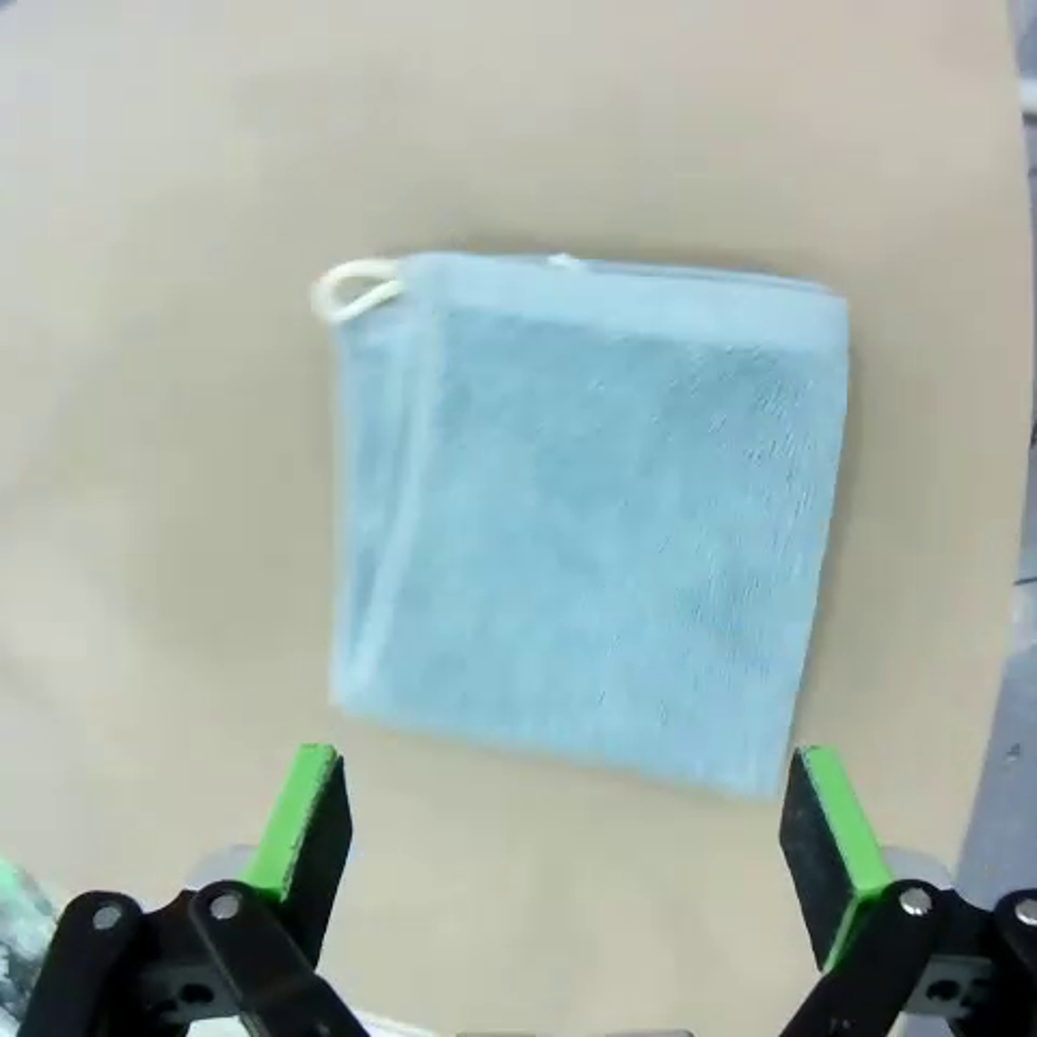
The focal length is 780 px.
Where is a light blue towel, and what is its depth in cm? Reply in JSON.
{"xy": [593, 448], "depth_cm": 26.4}
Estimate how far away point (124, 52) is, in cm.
30.4
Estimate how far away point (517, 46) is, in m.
0.26
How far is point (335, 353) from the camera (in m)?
0.30
